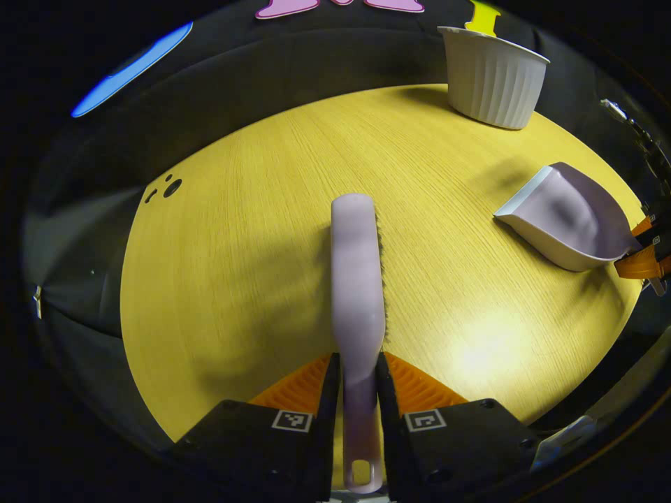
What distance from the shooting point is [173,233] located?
279 millimetres

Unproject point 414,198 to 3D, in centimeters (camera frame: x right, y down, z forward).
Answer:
(7.8, -6.0, 20.8)

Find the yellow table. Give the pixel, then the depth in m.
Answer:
(240, 244), 0.233 m

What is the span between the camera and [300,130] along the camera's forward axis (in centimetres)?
32.1

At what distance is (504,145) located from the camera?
21.7cm

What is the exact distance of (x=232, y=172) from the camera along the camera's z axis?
30.8 centimetres

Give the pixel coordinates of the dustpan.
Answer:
(565, 223)

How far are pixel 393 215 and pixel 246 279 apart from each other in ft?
0.53

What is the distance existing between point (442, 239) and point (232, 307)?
0.21 meters

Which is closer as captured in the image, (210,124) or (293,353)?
(293,353)

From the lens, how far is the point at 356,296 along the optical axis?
0.402 feet

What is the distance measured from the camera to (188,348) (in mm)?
189

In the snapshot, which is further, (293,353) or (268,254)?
(268,254)

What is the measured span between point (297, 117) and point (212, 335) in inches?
16.79

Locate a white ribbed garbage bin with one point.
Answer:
[495,80]

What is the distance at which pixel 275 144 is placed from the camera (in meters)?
0.32

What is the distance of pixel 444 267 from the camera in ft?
0.56

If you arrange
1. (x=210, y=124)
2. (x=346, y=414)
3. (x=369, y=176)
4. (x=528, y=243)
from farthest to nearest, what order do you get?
1. (x=210, y=124)
2. (x=369, y=176)
3. (x=528, y=243)
4. (x=346, y=414)

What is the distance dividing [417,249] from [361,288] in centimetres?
8.6

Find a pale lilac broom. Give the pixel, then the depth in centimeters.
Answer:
[357,280], 12.6 centimeters

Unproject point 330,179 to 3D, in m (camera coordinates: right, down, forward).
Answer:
(-0.006, -0.095, 0.246)
